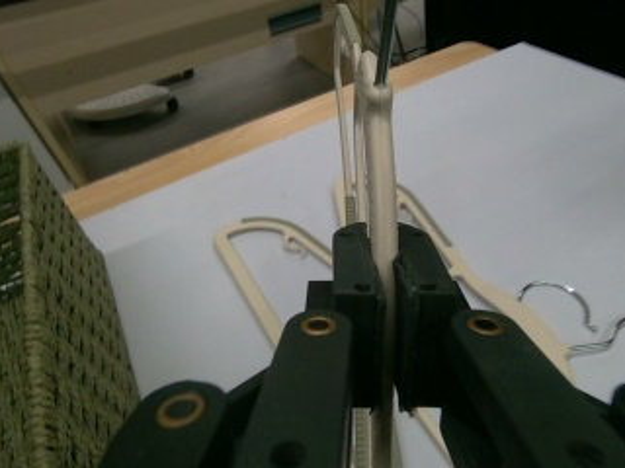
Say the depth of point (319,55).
1.959 meters.
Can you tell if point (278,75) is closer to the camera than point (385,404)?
No.
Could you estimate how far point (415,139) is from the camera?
0.462 meters.
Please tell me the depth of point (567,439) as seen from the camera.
0.047 meters.
